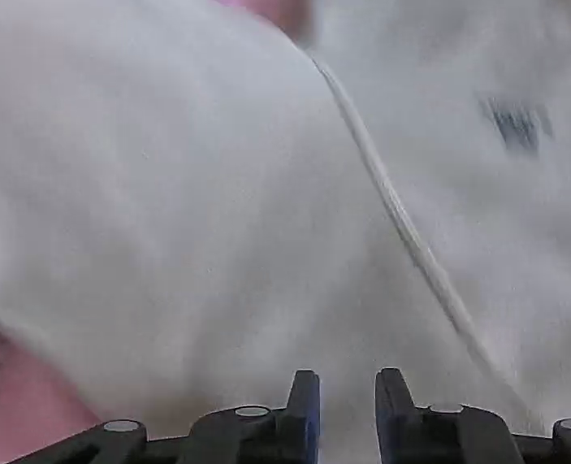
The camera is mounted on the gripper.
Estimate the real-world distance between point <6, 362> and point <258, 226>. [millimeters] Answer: 90 millimeters.
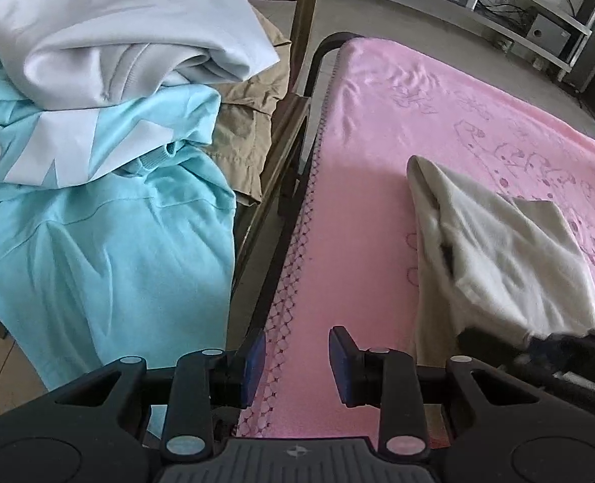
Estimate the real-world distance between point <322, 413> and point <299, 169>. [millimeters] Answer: 226 millimeters.
